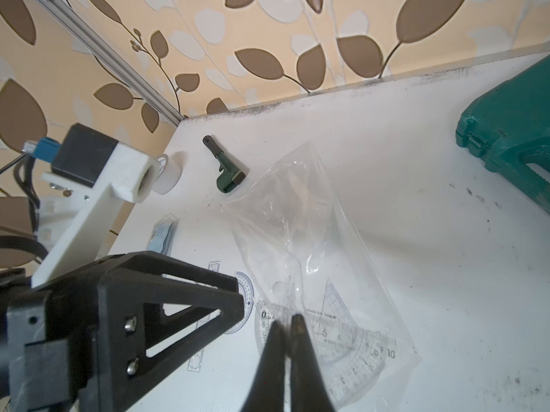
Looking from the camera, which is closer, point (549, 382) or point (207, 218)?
point (549, 382)

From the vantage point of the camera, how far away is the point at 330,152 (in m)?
0.418

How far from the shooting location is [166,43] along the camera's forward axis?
565 millimetres

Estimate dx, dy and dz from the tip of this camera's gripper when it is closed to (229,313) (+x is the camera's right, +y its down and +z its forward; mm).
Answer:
(-35, 19, 64)

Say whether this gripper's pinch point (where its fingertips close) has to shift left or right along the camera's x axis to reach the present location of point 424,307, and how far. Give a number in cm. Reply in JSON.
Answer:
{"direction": "right", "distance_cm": 16.5}

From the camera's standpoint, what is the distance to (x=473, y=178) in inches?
11.18

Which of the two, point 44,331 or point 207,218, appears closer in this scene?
point 44,331

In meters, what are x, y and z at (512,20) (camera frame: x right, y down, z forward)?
(0.351, -0.256, 0.323)

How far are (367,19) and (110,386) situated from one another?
0.519 meters

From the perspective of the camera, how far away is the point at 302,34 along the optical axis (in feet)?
1.425

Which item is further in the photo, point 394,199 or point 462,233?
point 394,199

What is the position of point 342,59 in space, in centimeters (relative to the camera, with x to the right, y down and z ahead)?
(13.5, -27.2, 44.9)

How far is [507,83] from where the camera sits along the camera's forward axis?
0.841 ft

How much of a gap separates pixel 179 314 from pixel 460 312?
27.8 centimetres

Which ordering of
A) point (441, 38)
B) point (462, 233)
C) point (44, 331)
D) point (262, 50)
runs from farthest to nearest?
point (262, 50), point (441, 38), point (462, 233), point (44, 331)

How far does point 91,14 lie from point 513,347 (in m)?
0.944

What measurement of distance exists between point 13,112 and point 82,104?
5.11 inches

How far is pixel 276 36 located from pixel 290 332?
515 millimetres

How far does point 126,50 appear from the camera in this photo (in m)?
0.631

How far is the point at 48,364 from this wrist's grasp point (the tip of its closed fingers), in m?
0.115

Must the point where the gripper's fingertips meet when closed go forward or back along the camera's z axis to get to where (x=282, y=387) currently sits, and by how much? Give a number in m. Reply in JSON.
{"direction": "back", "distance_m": 0.031}

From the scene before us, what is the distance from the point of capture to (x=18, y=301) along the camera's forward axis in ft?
0.391

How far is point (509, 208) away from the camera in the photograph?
0.253 meters

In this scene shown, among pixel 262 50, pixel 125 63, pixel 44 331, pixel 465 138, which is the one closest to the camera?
pixel 44 331

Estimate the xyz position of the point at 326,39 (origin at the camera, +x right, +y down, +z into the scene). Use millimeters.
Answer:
(98, -294, 428)

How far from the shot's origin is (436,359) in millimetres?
236

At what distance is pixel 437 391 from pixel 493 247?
0.154 metres
